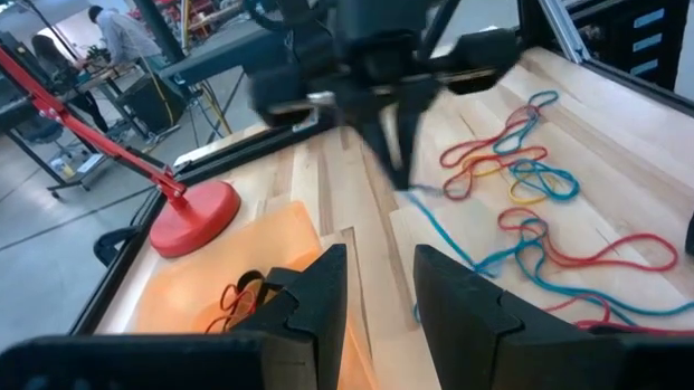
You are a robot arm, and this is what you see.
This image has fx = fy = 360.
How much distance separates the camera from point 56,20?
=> approximately 3439 millimetres
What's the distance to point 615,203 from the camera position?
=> approximately 314 millimetres
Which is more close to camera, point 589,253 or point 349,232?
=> point 589,253
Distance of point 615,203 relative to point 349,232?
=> approximately 259 millimetres
